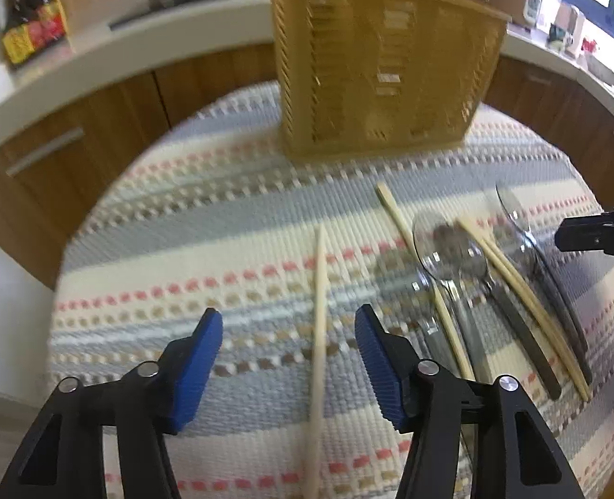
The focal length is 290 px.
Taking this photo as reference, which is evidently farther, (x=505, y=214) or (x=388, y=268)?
(x=505, y=214)

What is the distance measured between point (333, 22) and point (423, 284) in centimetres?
17.2

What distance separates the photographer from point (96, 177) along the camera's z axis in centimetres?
30.6

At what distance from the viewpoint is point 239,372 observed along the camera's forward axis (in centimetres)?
14.8

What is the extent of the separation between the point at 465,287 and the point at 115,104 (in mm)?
387

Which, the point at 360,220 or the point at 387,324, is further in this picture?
the point at 360,220

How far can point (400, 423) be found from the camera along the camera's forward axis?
65mm

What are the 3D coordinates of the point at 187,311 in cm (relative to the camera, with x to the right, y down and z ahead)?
(-7.3, 3.9, 16.5)

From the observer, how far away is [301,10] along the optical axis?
0.120m

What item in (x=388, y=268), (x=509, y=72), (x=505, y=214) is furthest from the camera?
(x=509, y=72)

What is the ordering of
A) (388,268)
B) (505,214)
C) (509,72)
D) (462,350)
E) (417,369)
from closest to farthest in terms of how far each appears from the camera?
(417,369) → (462,350) → (388,268) → (505,214) → (509,72)

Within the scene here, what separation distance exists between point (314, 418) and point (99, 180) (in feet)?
1.271

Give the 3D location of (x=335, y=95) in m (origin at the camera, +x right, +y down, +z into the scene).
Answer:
(0.021, -0.106, 0.178)

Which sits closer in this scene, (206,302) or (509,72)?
(206,302)

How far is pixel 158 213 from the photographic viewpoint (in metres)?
0.203

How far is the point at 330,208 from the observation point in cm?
20.6

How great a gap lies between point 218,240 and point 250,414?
115 millimetres

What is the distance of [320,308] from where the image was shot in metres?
0.168

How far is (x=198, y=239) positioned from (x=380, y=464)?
0.606 feet

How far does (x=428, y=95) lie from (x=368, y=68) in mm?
60

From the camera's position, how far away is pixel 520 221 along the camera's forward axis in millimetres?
204

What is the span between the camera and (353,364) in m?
0.151

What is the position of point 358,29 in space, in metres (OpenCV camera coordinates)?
(0.034, -0.132, 0.134)
